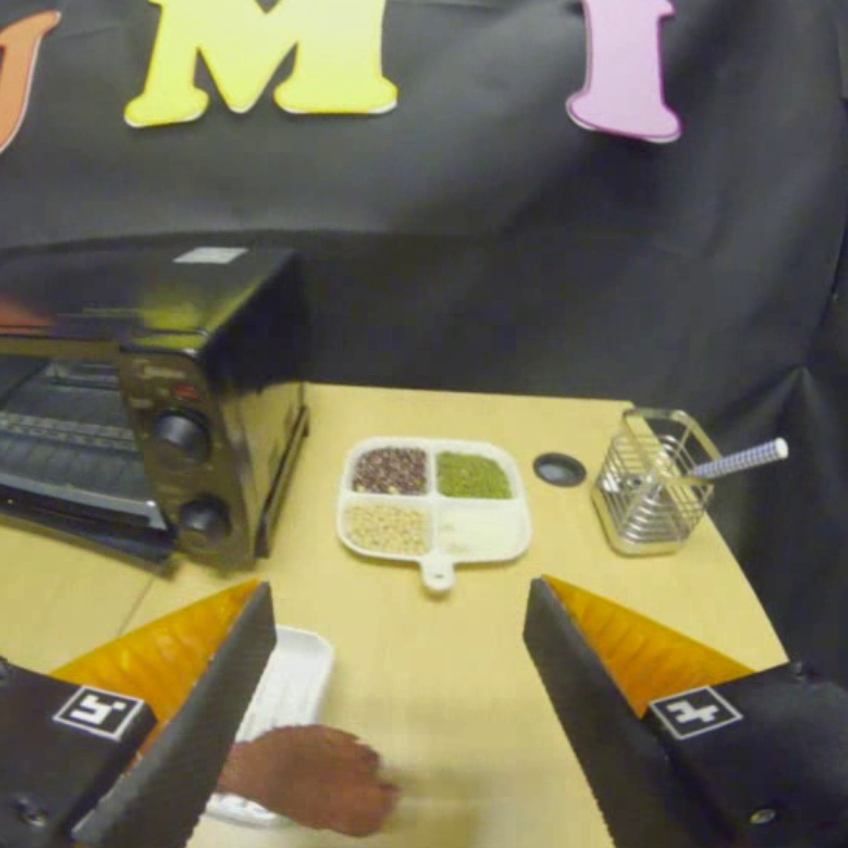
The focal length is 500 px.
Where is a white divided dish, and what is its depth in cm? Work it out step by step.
Location: (433, 499)
Opposite edges: (337, 514), (530, 514)
Size in pixels = 530 - 337 = 193 px
True size ≈ 16.1 cm
Depth = focal length · true size / size in pixels = 500 · 16.1 / 193 = 41.7 cm
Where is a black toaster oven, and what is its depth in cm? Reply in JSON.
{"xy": [130, 405], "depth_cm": 25.3}
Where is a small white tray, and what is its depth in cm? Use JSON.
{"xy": [293, 681], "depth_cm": 24.4}
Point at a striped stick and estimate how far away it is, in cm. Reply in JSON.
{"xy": [741, 459], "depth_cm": 32.0}
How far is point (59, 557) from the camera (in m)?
0.32
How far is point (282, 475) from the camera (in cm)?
41.4
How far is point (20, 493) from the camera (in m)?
0.32
